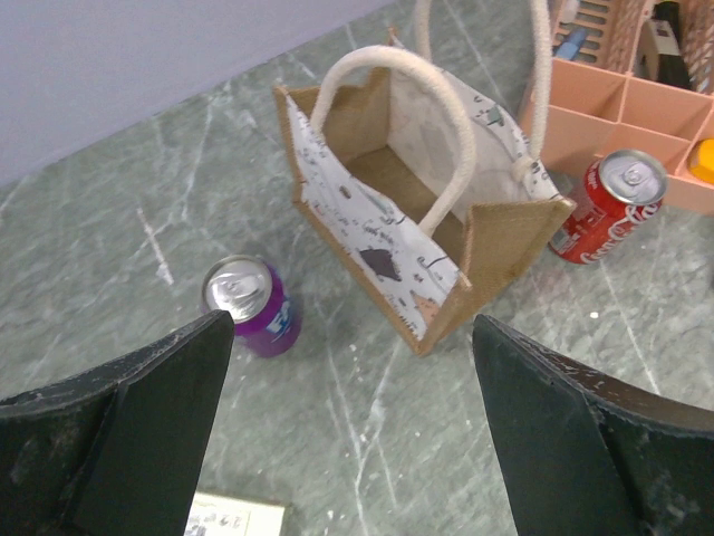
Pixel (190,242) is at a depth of 18.5 inches.
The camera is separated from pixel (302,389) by 16.1 inches.
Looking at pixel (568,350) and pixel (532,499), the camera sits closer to pixel (532,499).
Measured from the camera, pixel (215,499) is 13.6 inches away.
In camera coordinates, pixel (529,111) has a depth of 16.9 inches.
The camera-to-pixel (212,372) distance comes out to 5.3 inches.
